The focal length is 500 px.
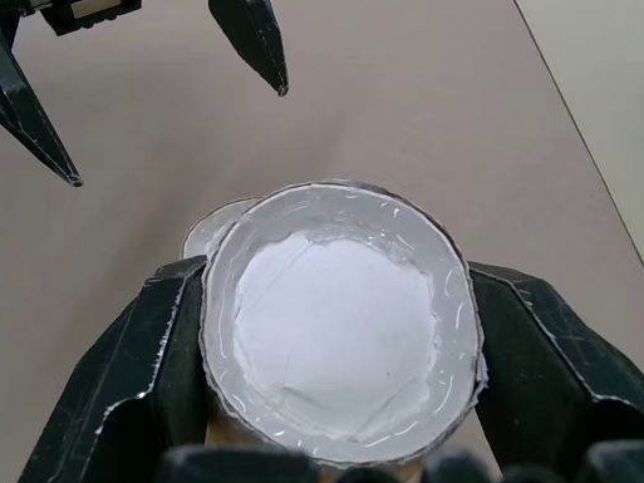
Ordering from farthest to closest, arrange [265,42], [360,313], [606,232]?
[606,232] > [265,42] > [360,313]

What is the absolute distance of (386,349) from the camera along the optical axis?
0.08 metres

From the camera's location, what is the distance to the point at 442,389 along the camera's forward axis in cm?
7.9

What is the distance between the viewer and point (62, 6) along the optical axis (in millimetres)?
166

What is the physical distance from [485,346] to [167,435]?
0.05 meters

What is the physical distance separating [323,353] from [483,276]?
32 millimetres

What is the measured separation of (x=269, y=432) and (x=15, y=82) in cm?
12.5

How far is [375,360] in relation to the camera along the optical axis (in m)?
0.08

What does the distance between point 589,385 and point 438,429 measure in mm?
23

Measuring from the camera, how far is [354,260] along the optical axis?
9.3cm

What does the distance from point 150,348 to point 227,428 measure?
0.071ft

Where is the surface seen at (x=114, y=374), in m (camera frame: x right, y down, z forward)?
(-0.026, 0.017, 0.061)

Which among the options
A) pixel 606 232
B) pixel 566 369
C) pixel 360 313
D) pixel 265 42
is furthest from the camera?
pixel 606 232

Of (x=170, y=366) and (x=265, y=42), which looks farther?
(x=265, y=42)

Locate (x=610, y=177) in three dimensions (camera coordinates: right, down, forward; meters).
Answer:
(0.191, -0.042, 0.335)

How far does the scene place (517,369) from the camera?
7.5 centimetres

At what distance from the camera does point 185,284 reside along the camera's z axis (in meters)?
0.08

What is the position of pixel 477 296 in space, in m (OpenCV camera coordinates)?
(0.028, 0.010, 0.091)

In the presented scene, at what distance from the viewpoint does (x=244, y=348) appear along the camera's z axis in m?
0.08

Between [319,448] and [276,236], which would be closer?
[319,448]

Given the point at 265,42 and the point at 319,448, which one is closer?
the point at 319,448

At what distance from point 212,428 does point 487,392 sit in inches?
1.86

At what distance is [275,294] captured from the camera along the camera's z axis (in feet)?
0.29
